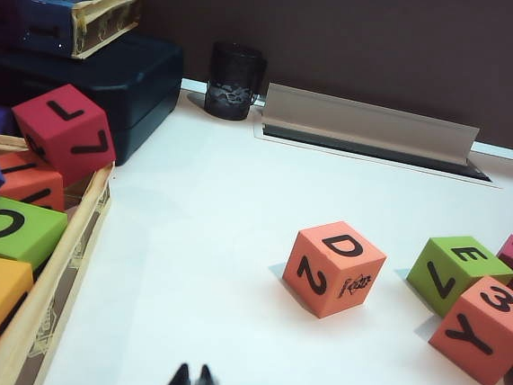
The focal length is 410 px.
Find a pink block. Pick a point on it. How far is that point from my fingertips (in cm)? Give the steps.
Where the fingertips would meet: at (193, 380), depth: about 9.5 cm
Pink block: at (65, 128), depth: about 30.4 cm
Forward = object depth - fingertip depth = 30.4 - 9.5 = 20.9 cm
Right of the fingertips: about -11.5 cm
Down from the fingertips: about -10.4 cm
Straight-line distance = sqrt(forward^2 + right^2 + down^2) = sqrt(20.9^2 + (-11.5)^2 + (-10.4)^2) = 26.0 cm
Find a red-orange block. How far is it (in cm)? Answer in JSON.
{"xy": [473, 336], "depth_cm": 29.2}
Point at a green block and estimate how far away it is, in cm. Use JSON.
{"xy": [8, 228], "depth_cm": 25.2}
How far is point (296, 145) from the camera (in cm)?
61.5
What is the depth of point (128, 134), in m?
0.44
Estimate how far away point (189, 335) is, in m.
0.28
